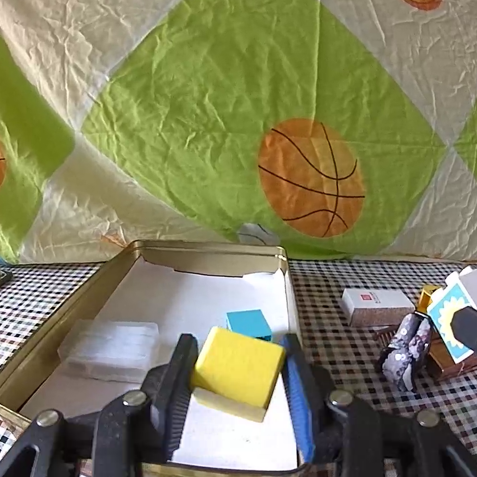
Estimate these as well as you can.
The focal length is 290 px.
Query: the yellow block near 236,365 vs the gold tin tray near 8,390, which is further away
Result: gold tin tray
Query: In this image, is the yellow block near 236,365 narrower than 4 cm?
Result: Yep
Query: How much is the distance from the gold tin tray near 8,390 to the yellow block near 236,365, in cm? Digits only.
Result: 17.2
